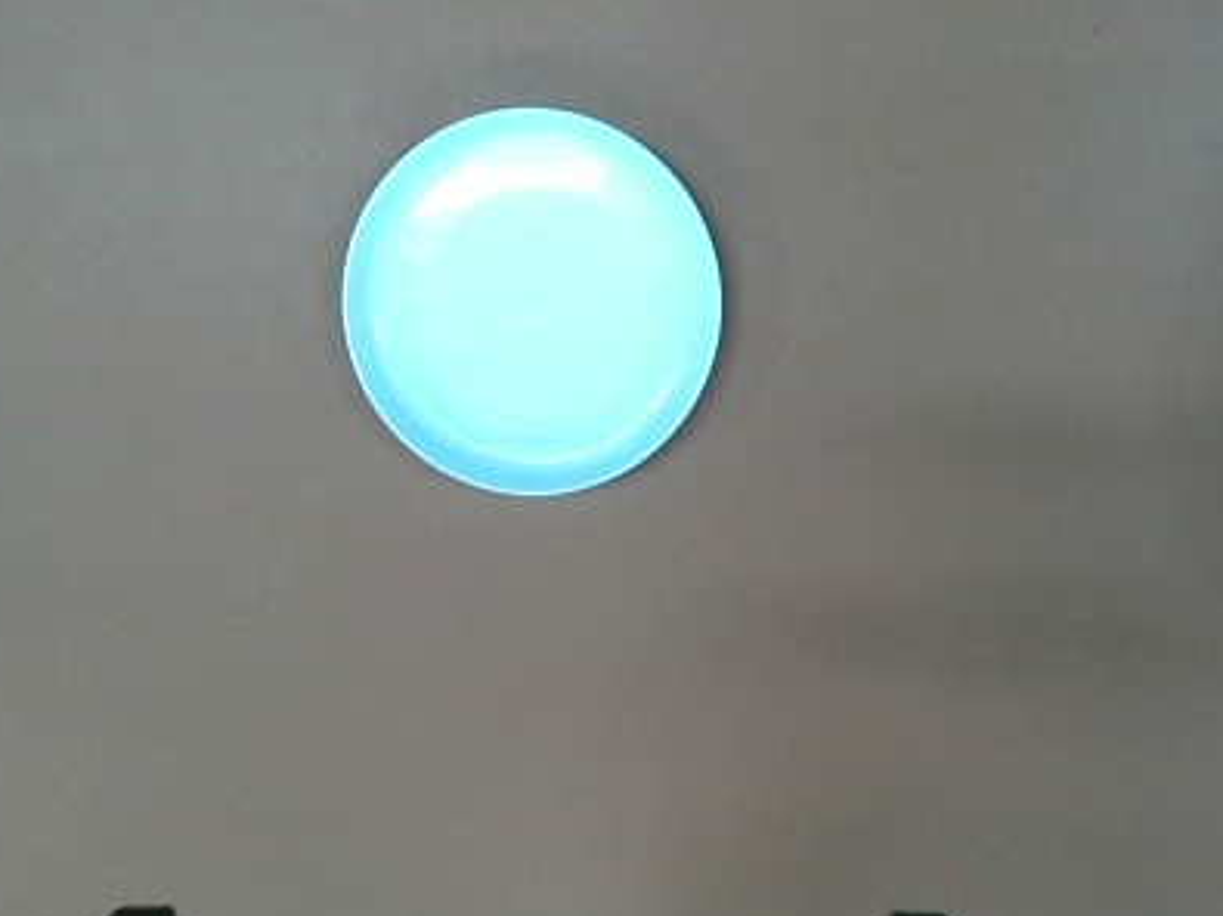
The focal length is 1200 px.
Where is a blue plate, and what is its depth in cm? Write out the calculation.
Position in the image: (530, 280)
Endpoints: (532, 109), (532, 493)
Size in pixels = 493 − 109 = 384 px
True size ≈ 18.3 cm
Distance = focal length × true size ÷ size in pixels = 1200 × 18.3 ÷ 384 = 57.2 cm
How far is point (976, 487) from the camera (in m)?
0.595
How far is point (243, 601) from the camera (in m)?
0.642
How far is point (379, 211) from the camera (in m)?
0.578
